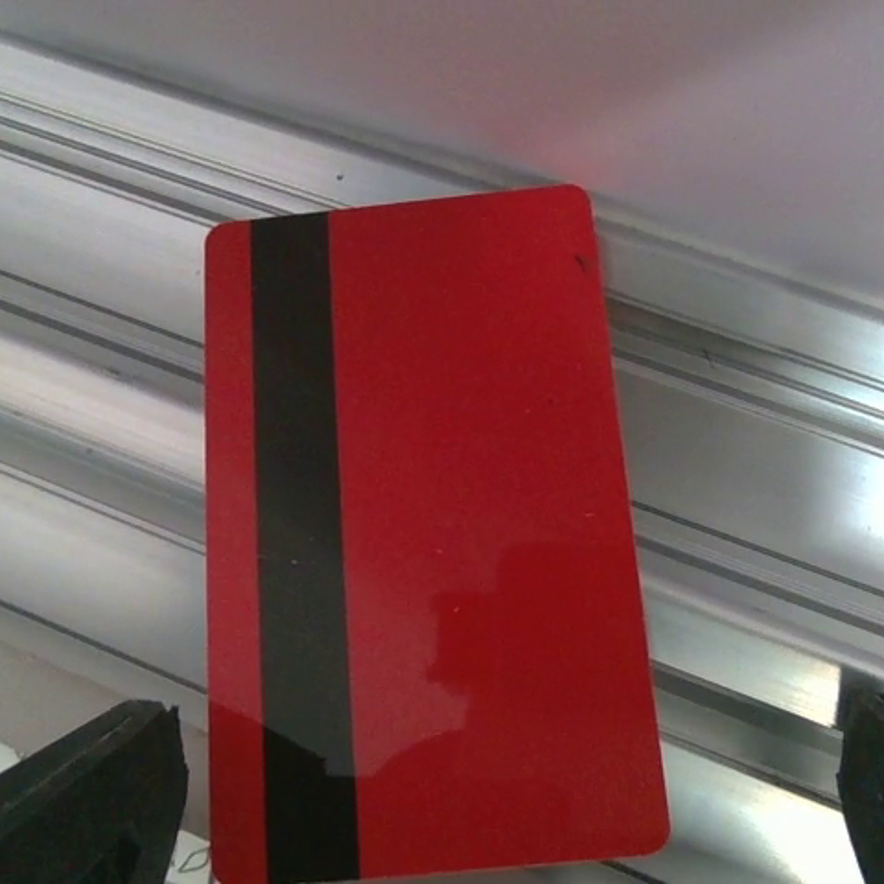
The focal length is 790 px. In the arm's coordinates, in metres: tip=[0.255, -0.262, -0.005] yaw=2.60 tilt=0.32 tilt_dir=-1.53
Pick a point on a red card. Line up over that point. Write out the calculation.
Red card: pixel (433, 686)
Going straight down, the gripper lands at: (520, 730)
Offset right in the picture ≈ -0.009 m
Offset up in the picture ≈ 0.006 m
Picture right, in the arm's axes = (cos(yaw), sin(yaw)) = (cos(2.60), sin(2.60)) = (-0.857, 0.516)
Picture up, in the arm's axes = (-sin(yaw), cos(yaw)) = (-0.516, -0.857)
Move = offset right × picture right + offset up × picture up = -0.009 × (-0.857, 0.516) + 0.006 × (-0.516, -0.857) = (0.005, -0.010) m
New position = tip + move = (0.255, -0.262) + (0.005, -0.010) = (0.260, -0.272) m
Distance to move = √(0.005² + (-0.010)²) = 0.011 m
Lined up before the move (within 0.02 m)? 0.011 < 0.02, so yes
